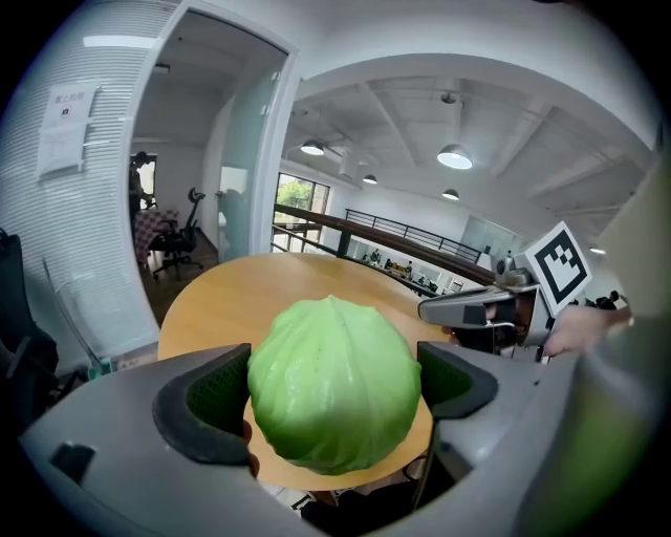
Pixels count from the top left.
Where in the image can you see a round green cabbage? [333, 386]
Of pixel [361, 276] and pixel [349, 325], which has the smaller depth? Pixel [349, 325].
how far away is pixel [340, 207] from the camera in this shot
Answer in centimeters. 672.0 cm.
